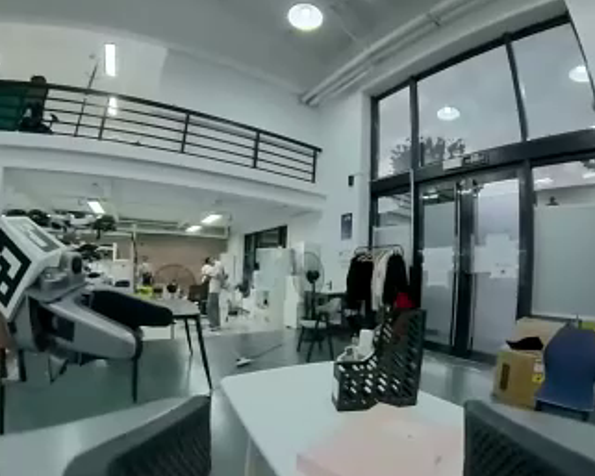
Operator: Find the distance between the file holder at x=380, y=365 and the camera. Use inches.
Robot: 28.7
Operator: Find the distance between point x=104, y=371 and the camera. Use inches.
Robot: 102.3
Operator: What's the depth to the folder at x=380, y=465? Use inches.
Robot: 16.1
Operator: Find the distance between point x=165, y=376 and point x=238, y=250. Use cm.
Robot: 480.5
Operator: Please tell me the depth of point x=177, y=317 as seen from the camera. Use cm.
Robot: 228.8
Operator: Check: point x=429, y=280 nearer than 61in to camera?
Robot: no
